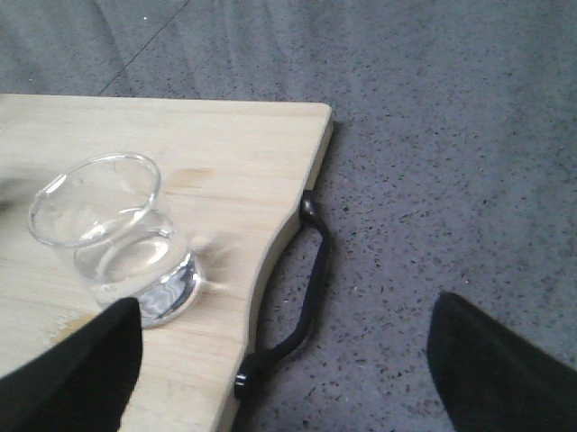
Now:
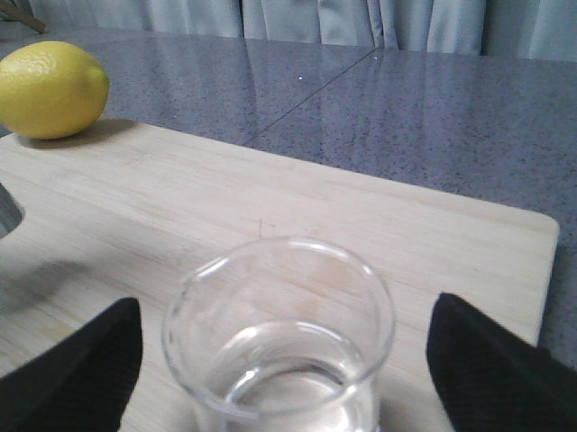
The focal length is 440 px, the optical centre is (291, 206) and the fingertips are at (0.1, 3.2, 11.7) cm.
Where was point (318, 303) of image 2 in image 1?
[166, 199]
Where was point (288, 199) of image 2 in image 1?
[138, 133]
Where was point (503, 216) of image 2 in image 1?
[293, 110]
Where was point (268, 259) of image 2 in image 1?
[95, 175]
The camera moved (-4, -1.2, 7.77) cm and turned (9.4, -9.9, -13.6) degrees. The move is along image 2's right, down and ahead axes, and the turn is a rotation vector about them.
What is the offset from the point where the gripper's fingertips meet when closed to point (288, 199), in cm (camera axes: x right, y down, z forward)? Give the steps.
Match in image 1: (138, 133)
Lens distortion: small
Without the rotation = (138, 133) rotated by (-9.4, 9.9, 13.6) degrees = (232, 184)
Shift in x = 232 - 288 = -56 px
Pixels from centre = 232 - 291 = -59 px
Depth = (focal length * move right - pixels from centre * move ahead) / shift = (440 * (-4) - (-59) * 7.77) / (-56) = (-1760 - (-458.43)) / (-56) = -1301.57 / (-56) = 23.2 cm
Right of the camera = (x - centre x) * depth / focal length = (288 - 291) * 23.2 / 440 = -0.2 cm
Down from the camera = (y - centre y) * depth / focal length = (199 - 206) * 23.2 / 440 = -0.4 cm
Offset = (right, down, depth) - fingertips = (-0.2, -0.4, 23.2) - (0.1, 3.2, 11.7) = (-0.3, -3.6, 11.5) cm
Would the fingertips close on that exact spot? no
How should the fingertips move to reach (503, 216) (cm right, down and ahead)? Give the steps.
Match in image 1: (293, 110)
Lens distortion: small
Without the rotation = (293, 110) rotated by (-9.4, 9.9, 13.6) degrees = (383, 194)
Shift in x = 383 - 503 = -120 px
Pixels from centre = 383 - 291 = 92 px
Depth = (focal length * move right - pixels from centre * move ahead) / shift = (440 * (-4) - 92 * 7.77) / (-120) = (-1760 - 714.84) / (-120) = -2474.84 / (-120) = 20.6 cm
Right of the camera = (x - centre x) * depth / focal length = (503 - 291) * 20.6 / 440 = 9.9 cm
Down from the camera = (y - centre y) * depth / focal length = (216 - 206) * 20.6 / 440 = 0.5 cm
Offset = (right, down, depth) - fingertips = (9.9, 0.5, 20.6) - (0.1, 3.2, 11.7) = (9.8, -2.7, 8.9) cm
Would the fingertips close on that exact spot? no
